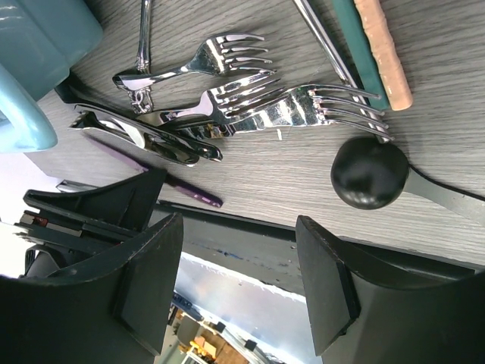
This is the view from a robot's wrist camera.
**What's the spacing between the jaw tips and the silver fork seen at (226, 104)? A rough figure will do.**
Approx. 0.07 metres.

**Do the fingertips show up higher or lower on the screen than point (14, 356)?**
Higher.

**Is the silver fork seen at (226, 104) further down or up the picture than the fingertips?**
Up.

